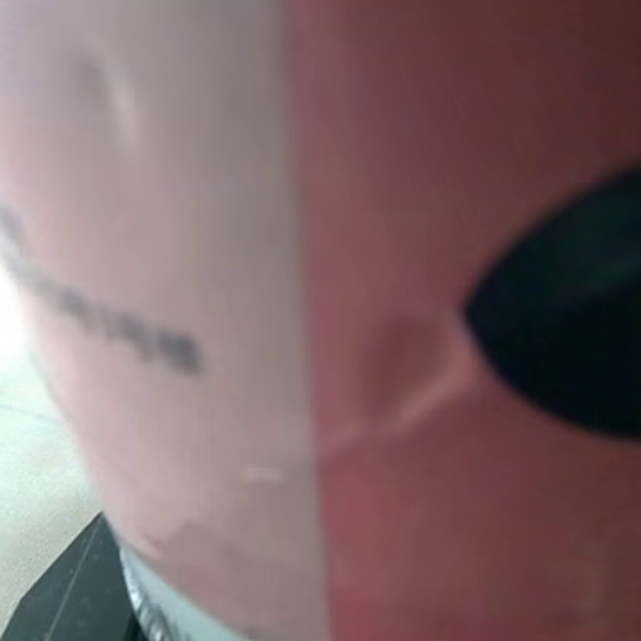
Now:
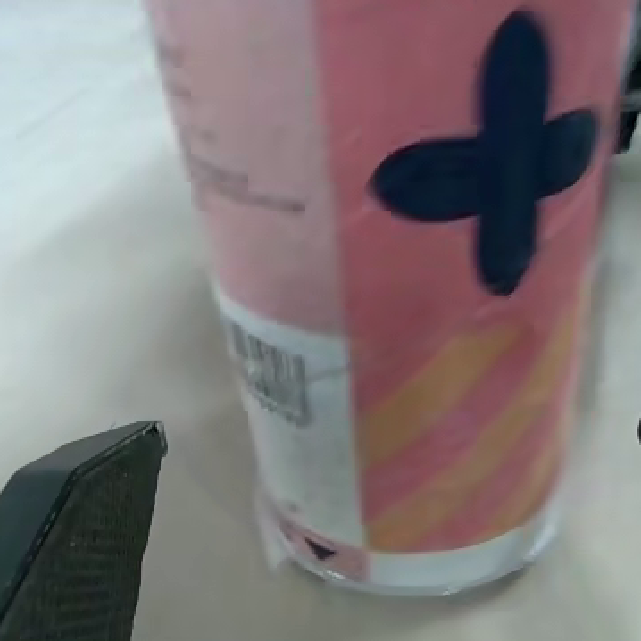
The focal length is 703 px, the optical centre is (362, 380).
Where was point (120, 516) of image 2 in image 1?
on the gripper
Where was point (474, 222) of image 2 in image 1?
moved
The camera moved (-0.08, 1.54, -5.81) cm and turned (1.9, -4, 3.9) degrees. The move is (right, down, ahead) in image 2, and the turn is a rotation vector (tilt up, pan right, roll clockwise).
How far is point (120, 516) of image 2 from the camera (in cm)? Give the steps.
Same point in image 1: it moves with the camera, so can't triangulate
Depth by eye ≈ 8.6 cm
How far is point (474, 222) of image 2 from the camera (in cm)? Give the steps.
Same point in image 1: it moved, so can't triangulate
Depth by eye ≈ 7.9 cm
